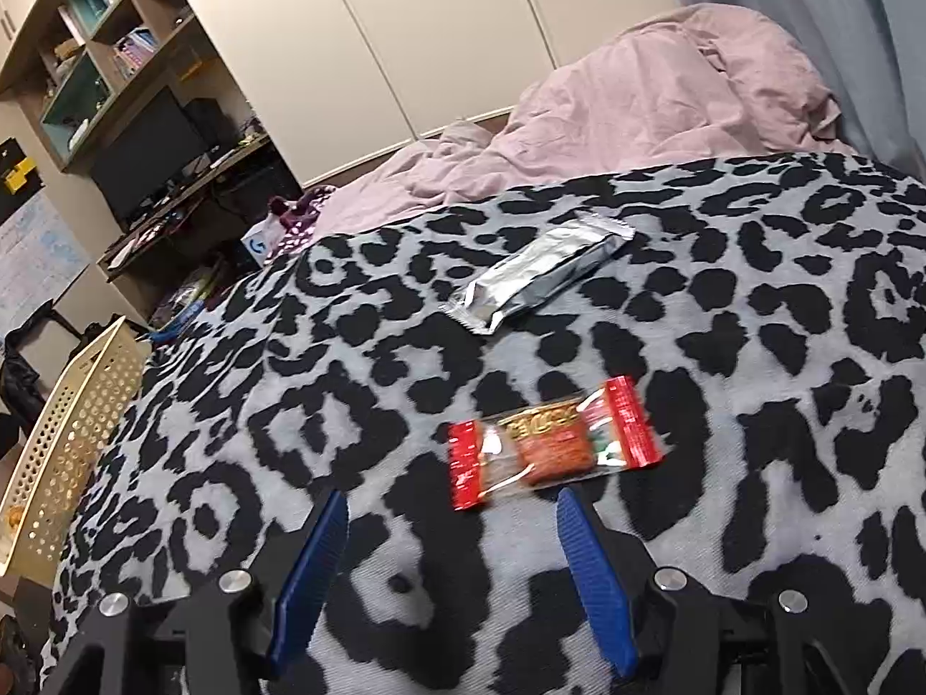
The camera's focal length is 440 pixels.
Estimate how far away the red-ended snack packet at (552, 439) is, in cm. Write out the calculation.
Real span ≈ 7.0 cm
Edge pixels: (449, 464), (647, 418)
Span in pixels = √((647 − 449)² + (464 − 418)²) = 203 px
Distance from the camera = focal length × real span / span in pixels = 440 × 7.0 / 203 = 15.2 cm
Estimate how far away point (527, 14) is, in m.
0.820
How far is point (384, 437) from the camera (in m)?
0.181
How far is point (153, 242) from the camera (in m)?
1.404
